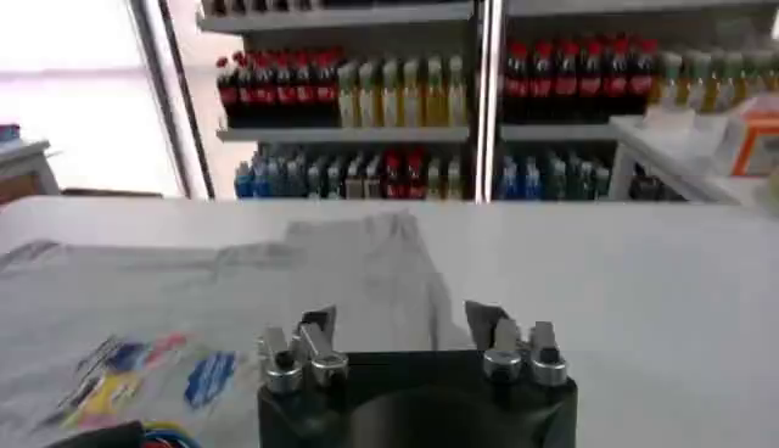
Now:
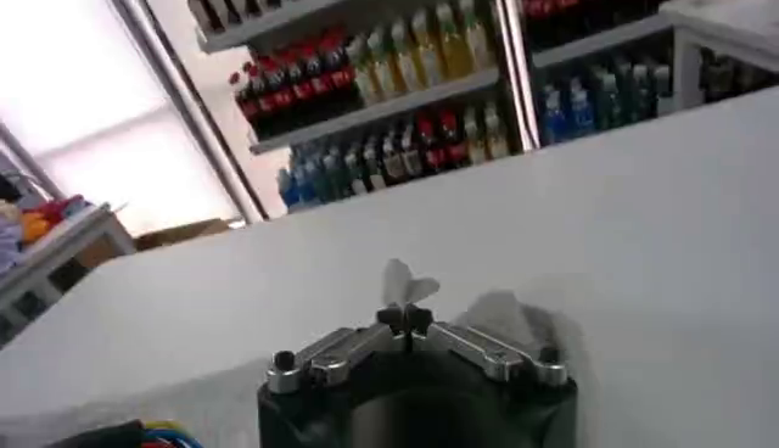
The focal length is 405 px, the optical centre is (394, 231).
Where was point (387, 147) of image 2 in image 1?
[352, 171]
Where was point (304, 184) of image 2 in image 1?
[262, 182]
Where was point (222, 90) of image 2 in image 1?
[205, 70]
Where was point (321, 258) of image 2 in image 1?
[265, 245]
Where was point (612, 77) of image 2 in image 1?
[563, 166]
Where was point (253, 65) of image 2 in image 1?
[244, 56]
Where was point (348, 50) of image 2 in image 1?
[339, 71]
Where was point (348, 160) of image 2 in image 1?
[311, 172]
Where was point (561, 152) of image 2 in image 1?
[502, 210]
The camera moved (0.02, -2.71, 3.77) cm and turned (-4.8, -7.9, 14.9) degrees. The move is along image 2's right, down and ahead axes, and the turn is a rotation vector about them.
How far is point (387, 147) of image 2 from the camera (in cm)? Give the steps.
In image 1: (352, 171)
Lens distortion: small
Without the rotation = (352, 171) rotated by (4.8, 7.9, -14.9) degrees = (389, 142)
Parallax in y = 142 - 147 = -5 px, too small to triangulate
Depth ~ 139.2 cm
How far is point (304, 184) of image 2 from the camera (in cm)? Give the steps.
In image 1: (262, 182)
Lens distortion: small
Without the rotation = (262, 182) rotated by (4.8, 7.9, -14.9) degrees = (308, 178)
Parallax in y = 178 - 184 = -6 px, too small to triangulate
Depth ~ 151.3 cm
